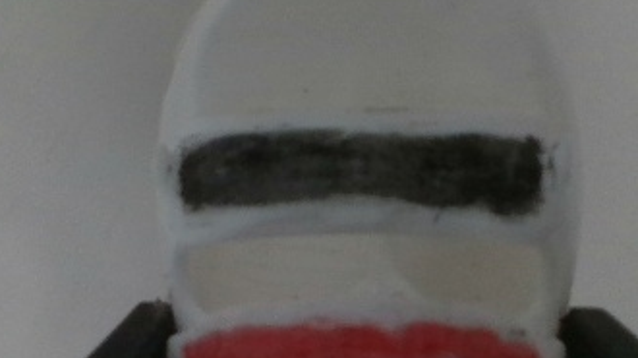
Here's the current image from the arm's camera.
What distance is the point at column 165, row 167 from the camera at? No need to be exact. 104 mm.
Quick one: depth of the shoe @ column 360, row 192? No need to be exact. 96 mm.
What depth does the camera see the point at column 366, row 132 at? No need to be exact. 96 mm.
At what distance from the camera does the point at column 551, row 117 appear? No need to be exact. 149 mm.
What distance separates the point at column 463, row 117 from the camera? No need to be exact. 98 mm.
How far does the point at column 389, row 318 lie from the point of view of this shot? No need to be exact. 91 mm.
